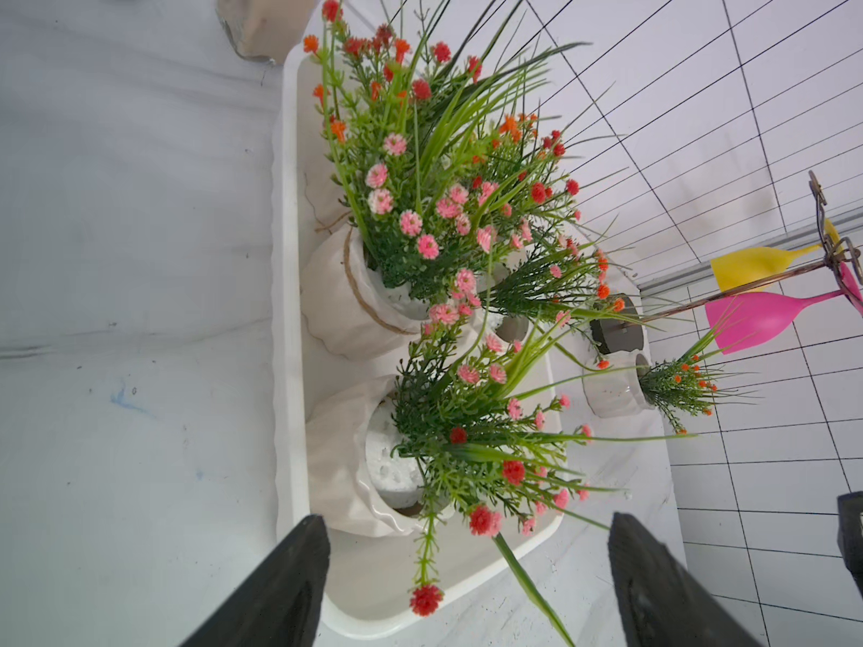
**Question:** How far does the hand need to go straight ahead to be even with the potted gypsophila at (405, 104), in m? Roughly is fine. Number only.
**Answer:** 0.12

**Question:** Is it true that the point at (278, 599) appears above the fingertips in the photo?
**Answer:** no

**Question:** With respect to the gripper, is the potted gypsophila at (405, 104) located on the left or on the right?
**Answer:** left

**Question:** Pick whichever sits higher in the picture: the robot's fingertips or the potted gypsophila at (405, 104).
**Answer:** the potted gypsophila at (405, 104)

